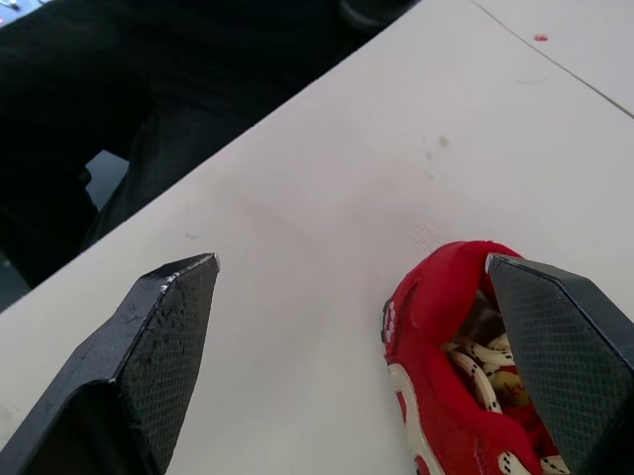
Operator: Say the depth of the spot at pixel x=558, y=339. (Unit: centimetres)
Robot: 7.2 cm
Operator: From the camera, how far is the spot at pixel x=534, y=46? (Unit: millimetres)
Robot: 246 mm
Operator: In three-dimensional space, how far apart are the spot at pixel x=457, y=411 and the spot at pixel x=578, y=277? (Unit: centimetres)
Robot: 5.8 cm
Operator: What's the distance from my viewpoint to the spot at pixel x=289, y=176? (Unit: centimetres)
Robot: 20.8 cm
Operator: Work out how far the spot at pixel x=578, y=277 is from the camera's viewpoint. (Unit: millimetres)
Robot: 75 mm
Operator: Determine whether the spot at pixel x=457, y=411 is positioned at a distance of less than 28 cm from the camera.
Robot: Yep
